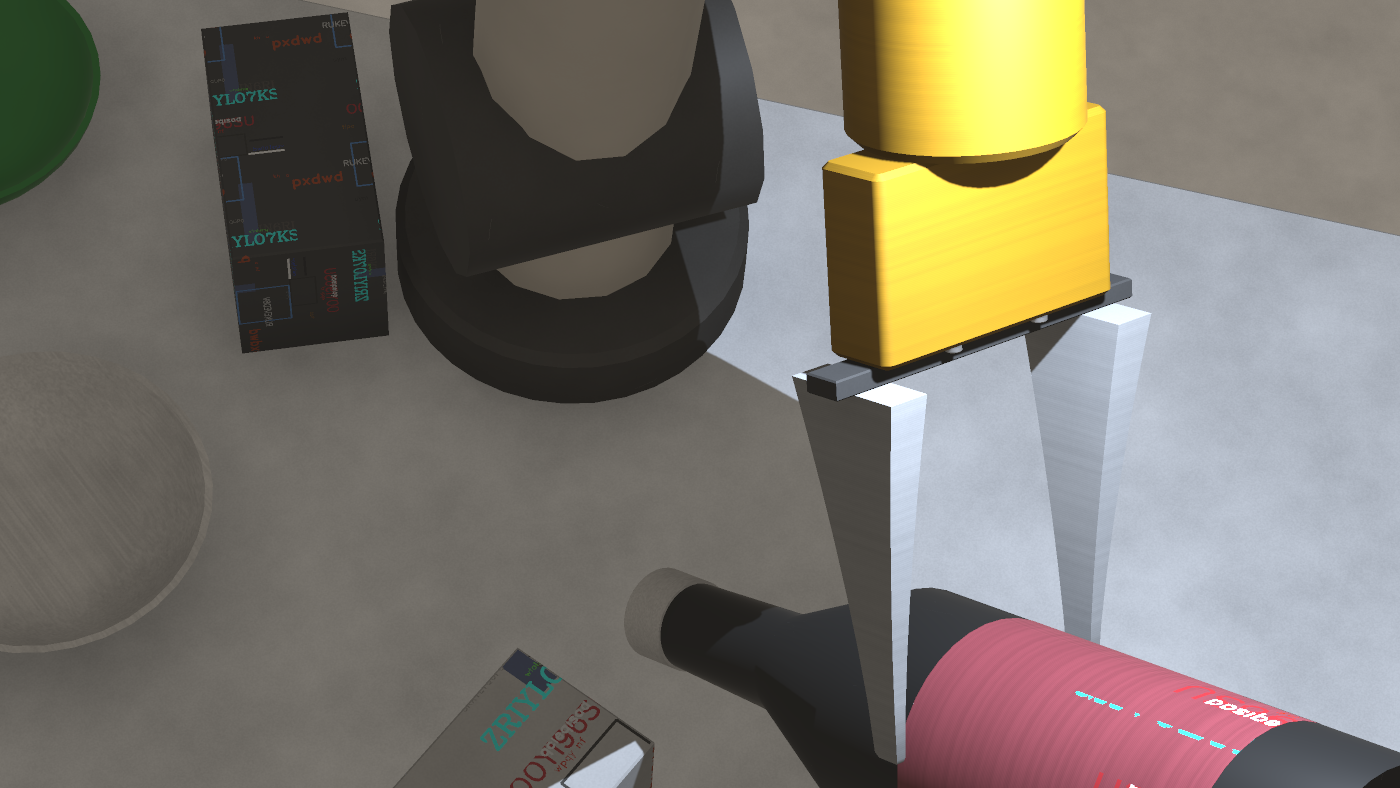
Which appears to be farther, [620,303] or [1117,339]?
[620,303]

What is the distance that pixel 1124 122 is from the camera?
2.67m

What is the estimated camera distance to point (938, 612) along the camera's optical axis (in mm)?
1158

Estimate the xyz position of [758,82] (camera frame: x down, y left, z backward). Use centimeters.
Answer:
(-21.2, -4.0, -267.7)

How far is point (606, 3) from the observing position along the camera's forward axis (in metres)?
1.37

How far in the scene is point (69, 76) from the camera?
1644mm

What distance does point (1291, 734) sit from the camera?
41.85 inches

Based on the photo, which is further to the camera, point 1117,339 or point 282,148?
point 282,148

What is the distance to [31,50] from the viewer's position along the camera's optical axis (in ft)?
5.43

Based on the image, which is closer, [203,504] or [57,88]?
[203,504]

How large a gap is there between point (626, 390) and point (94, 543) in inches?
8.66

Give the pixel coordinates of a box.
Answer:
[296, 182]

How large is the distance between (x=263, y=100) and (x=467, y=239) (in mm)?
135

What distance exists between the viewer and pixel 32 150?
1636 millimetres

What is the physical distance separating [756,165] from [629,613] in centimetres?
30.1

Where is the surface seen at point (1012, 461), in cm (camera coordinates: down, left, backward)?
(2.7, -12.6, -158.2)

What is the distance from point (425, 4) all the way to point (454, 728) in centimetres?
34.0

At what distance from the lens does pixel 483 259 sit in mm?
1503
